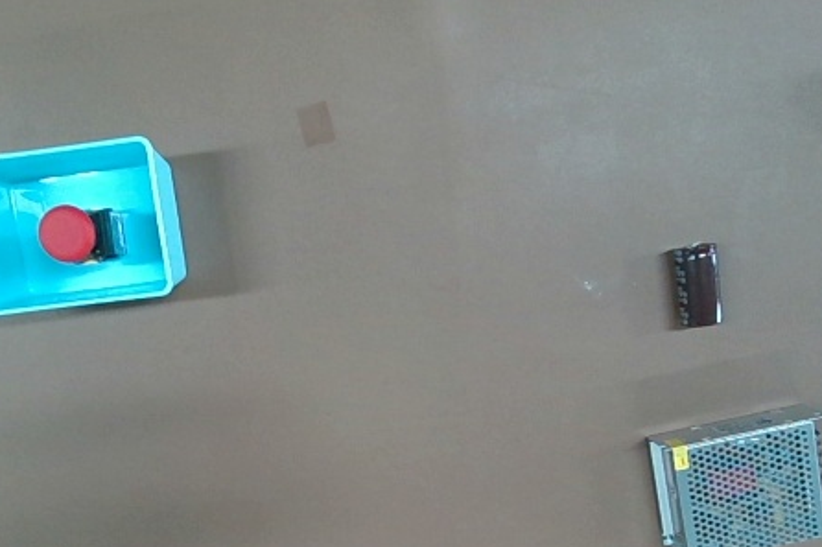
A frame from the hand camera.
Input: Is the left half of the image free of the red button @ (67, 232)?
Output: No.
Input: Suppose the red button @ (67, 232) moved straight down the image without any sideways drift. Would it end up in the left half of the frame?
Output: Yes.
